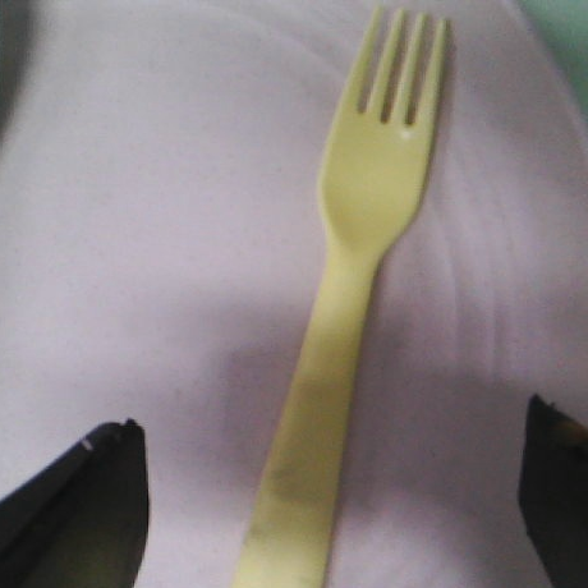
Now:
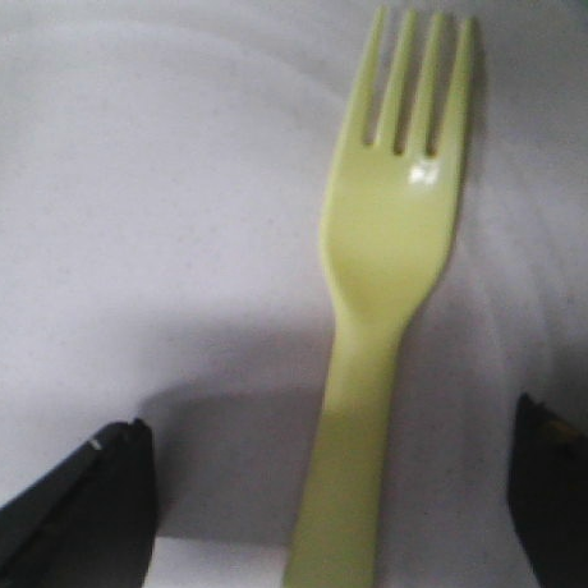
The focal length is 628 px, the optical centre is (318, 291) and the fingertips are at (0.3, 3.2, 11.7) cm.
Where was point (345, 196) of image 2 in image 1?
[342, 150]
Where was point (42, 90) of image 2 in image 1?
[101, 44]
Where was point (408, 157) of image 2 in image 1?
[392, 125]
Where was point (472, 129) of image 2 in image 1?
[442, 107]
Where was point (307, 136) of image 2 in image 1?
[313, 102]
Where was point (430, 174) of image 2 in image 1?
[408, 139]
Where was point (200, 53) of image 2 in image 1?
[233, 28]
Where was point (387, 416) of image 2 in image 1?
[361, 338]
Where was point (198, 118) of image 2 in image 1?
[227, 80]
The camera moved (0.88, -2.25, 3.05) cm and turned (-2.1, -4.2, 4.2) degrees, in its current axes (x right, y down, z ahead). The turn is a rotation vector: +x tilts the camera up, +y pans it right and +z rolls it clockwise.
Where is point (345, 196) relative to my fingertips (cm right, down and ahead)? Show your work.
Same point in image 1: (342, 150)
Lens distortion: small
With the camera's turn undone = (342, 150) rotated by (2.1, 4.2, -4.2) degrees = (377, 122)
Parallax in y = 122 − 196 = -74 px
Pixels from centre = 122 − 291 = -169 px
Depth = (focal length × move down − pixels from centre × move ahead) ÷ parallax = (628 × (-2.25) − (-169) × 3.05) ÷ (-74) = (-1413 − (-515.45)) ÷ (-74) = -897.55 ÷ (-74) = 12.1 cm
Right of the camera = (x − centre x) × depth ÷ focal length = (345 − 318) × 12.1 ÷ 628 = 0.5 cm
Down from the camera = (y − centre y) × depth ÷ focal length = (196 − 291) × 12.1 ÷ 628 = -1.8 cm
From the fingertips = (right, down, depth) − fingertips = (0.5, -1.8, 12.1) − (0.3, 3.2, 11.7) = (0.2, -5.0, 0.4) cm
If I closed now, would that point be between the fingertips? no
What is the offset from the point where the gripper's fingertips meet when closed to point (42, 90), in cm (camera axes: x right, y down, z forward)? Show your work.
Same point in image 1: (101, 44)
Lens distortion: small
With the camera's turn undone = (101, 44) rotated by (2.1, 4.2, -4.2) degrees = (131, 38)
Parallax in x = 131 − 42 = 89 px
Pixels from centre = 131 − 318 = -187 px
Depth = (focal length × move right − pixels from centre × move ahead) ÷ parallax = (628 × 0.88 − (-187) × 3.05) ÷ 89 = (552.64 − (-570.35)) ÷ 89 = 1122.99 ÷ 89 = 12.6 cm
Right of the camera = (x − centre x) × depth ÷ focal length = (42 − 318) × 12.6 ÷ 628 = -5.5 cm
Down from the camera = (y − centre y) × depth ÷ focal length = (90 − 291) × 12.6 ÷ 628 = -4.0 cm
From the fingertips = (right, down, depth) − fingertips = (-5.5, -4.0, 12.6) − (0.3, 3.2, 11.7) = (-5.8, -7.2, 0.9) cm
If I closed now, would that point be between the fingertips? no
